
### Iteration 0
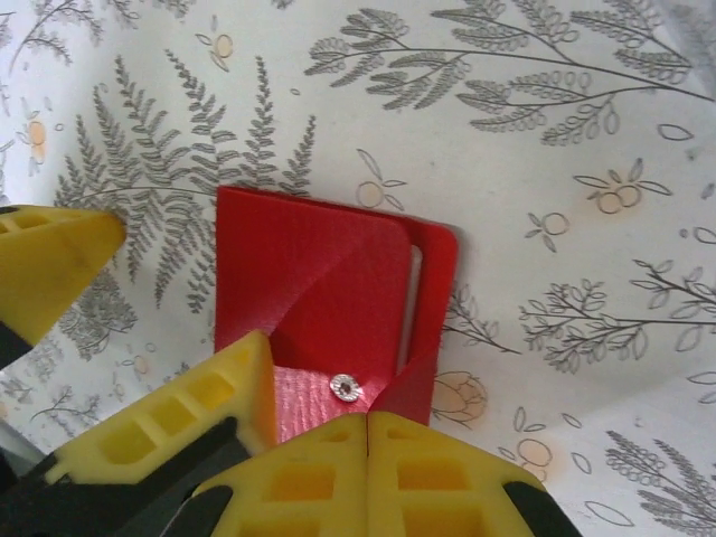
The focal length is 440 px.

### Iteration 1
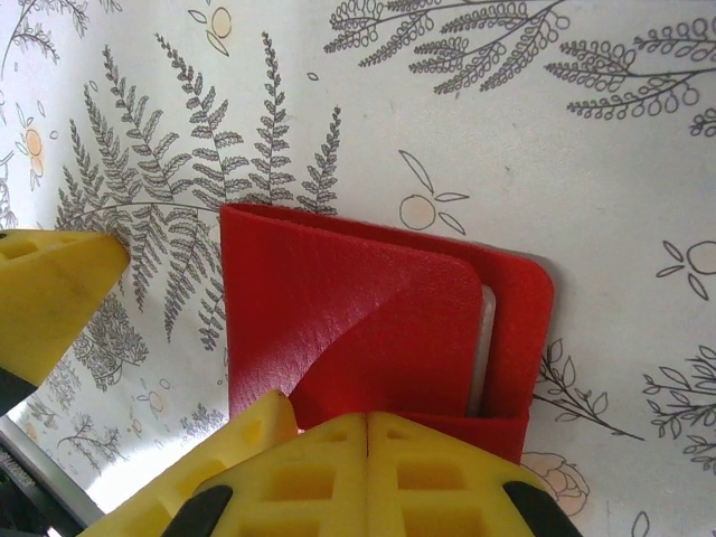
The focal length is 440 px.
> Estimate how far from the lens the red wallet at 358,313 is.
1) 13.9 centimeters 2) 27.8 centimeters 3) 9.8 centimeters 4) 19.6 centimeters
3
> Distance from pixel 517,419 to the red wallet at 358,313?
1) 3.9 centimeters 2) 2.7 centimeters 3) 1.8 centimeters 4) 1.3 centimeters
1
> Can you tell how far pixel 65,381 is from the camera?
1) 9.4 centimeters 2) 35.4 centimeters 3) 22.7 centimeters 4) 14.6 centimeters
3
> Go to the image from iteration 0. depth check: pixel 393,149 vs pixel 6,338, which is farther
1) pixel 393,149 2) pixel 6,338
2
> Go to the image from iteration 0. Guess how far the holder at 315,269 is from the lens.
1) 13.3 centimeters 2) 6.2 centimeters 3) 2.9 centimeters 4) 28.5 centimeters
1
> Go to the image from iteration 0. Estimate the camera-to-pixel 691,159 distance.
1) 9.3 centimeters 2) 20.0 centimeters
1
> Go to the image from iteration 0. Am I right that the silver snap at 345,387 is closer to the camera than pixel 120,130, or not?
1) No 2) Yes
2
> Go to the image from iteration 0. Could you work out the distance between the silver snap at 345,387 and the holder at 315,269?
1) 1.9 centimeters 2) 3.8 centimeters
2
